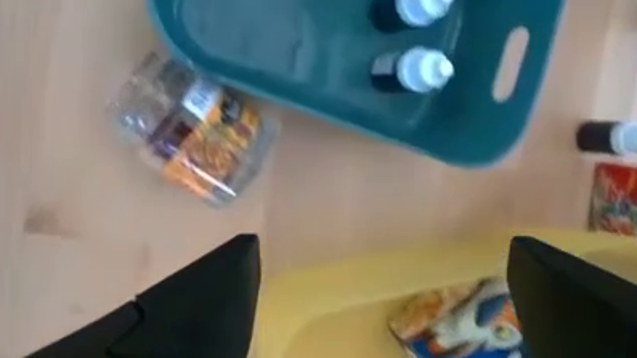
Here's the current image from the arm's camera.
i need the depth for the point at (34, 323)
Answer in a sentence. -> The point at (34, 323) lies at roughly 0.212 m from the camera.
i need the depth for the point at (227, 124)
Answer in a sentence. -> The point at (227, 124) lies at roughly 0.193 m from the camera.
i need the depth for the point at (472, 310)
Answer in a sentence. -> The point at (472, 310) lies at roughly 0.234 m from the camera.
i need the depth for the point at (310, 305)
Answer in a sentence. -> The point at (310, 305) lies at roughly 0.195 m from the camera.
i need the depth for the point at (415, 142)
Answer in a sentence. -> The point at (415, 142) lies at roughly 0.232 m from the camera.
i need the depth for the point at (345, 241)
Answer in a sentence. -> The point at (345, 241) lies at roughly 0.256 m from the camera.
